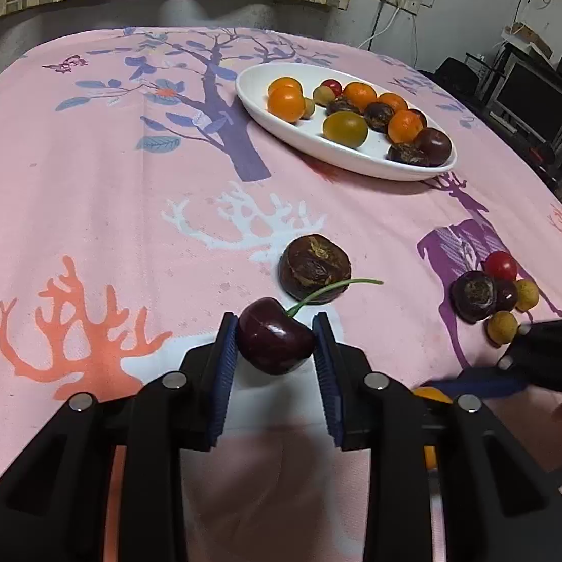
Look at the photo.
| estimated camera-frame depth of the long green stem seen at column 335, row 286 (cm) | 16.2 |
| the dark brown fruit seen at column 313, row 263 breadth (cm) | 4.1 |
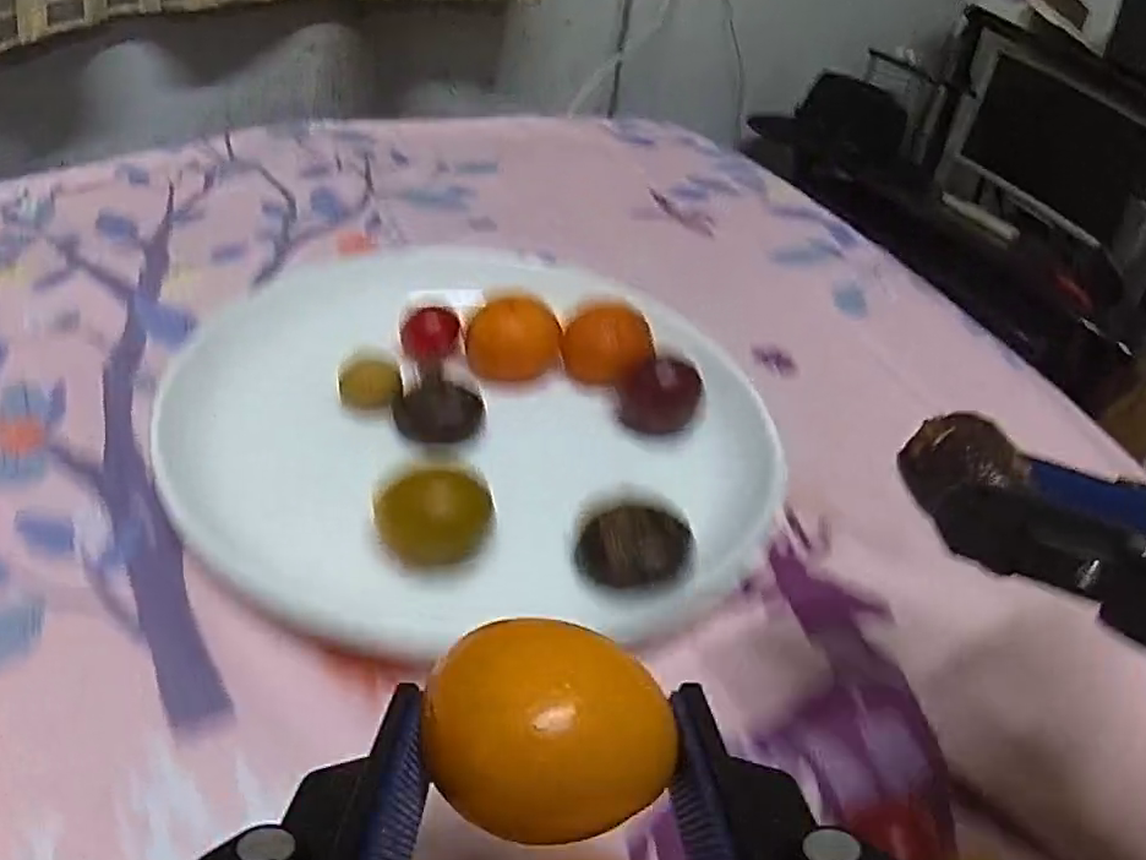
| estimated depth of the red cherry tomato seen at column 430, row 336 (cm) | 33.7 |
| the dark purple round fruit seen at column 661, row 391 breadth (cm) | 3.7 |
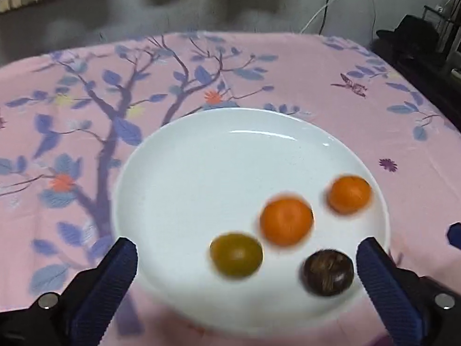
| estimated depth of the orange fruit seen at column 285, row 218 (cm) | 22.9 |
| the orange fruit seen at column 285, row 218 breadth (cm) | 4.4 |
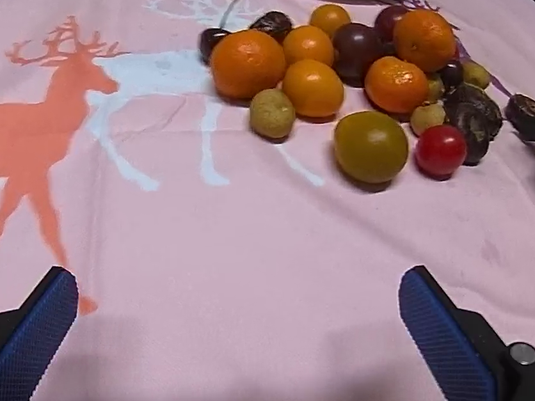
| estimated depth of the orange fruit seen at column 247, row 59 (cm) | 21.8 |
